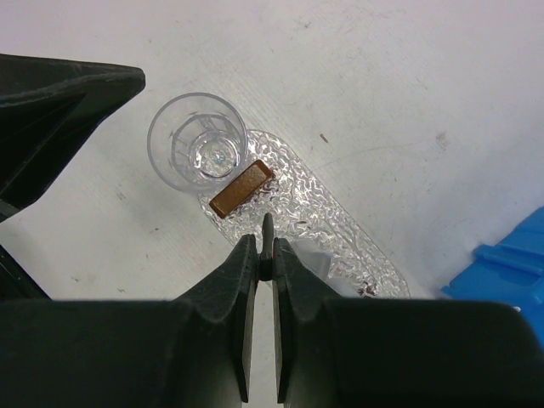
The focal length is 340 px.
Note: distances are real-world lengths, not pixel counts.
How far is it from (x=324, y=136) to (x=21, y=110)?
297 millimetres

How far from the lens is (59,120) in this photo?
0.125 m

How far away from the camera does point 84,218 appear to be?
369mm

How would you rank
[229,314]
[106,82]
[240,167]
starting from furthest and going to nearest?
1. [240,167]
2. [106,82]
3. [229,314]

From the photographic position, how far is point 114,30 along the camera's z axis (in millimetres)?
363

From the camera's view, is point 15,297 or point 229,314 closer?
point 229,314

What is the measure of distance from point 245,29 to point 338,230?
9.53 inches

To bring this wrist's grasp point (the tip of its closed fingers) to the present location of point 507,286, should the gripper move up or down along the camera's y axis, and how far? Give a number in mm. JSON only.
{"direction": "down", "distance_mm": 53}

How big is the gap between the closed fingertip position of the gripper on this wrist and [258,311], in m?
0.243

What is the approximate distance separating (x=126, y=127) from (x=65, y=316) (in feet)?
1.225

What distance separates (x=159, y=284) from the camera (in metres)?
0.370

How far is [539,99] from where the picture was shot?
1.187 ft

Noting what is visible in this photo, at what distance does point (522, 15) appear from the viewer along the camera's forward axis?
1.179 ft

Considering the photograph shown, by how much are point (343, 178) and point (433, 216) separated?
0.107 meters

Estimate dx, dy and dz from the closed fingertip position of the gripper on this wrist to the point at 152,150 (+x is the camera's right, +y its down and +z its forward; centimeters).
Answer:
(-9.4, -6.2, 12.7)

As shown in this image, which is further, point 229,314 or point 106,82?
point 106,82

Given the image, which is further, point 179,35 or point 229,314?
point 179,35

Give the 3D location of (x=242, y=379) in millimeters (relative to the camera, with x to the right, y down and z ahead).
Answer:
(-6, 38, 71)

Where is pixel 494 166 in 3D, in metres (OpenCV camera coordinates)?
(0.246, -0.040, 0.364)

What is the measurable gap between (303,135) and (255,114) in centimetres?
5.8

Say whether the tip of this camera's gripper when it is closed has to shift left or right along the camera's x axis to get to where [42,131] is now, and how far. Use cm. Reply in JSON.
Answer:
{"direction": "left", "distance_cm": 8.1}

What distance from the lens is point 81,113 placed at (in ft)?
0.447

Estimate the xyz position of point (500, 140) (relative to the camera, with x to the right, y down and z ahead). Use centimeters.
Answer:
(25.3, -6.8, 36.3)

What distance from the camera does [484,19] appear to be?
360 millimetres

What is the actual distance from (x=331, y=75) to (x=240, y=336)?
0.346m

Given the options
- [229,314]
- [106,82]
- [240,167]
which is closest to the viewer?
[229,314]

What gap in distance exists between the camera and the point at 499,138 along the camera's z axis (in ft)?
1.192
